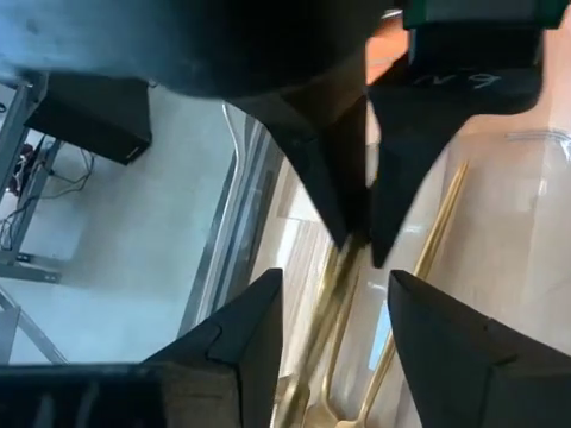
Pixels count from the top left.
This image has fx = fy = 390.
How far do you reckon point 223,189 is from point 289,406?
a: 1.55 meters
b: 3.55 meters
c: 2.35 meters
a: 1.55 meters
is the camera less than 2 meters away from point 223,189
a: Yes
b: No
a: Yes
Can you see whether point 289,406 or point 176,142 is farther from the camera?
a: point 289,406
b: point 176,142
b: point 176,142
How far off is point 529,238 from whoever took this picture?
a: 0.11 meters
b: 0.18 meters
b: 0.18 meters
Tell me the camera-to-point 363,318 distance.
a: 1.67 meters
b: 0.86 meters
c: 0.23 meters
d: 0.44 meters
c: 0.23 meters
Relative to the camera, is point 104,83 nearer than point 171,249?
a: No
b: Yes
a: No
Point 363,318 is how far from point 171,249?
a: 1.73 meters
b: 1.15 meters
a: 1.73 meters
